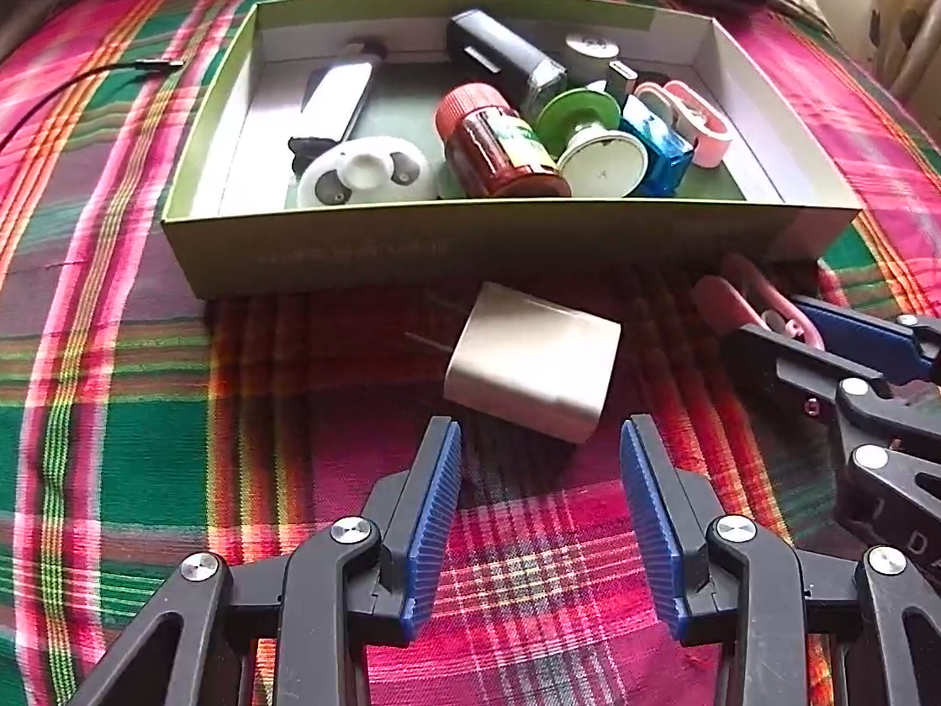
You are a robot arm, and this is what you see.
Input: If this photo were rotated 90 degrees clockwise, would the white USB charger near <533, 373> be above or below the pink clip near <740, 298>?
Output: above
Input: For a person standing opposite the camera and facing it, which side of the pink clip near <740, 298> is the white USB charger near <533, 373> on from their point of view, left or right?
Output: right
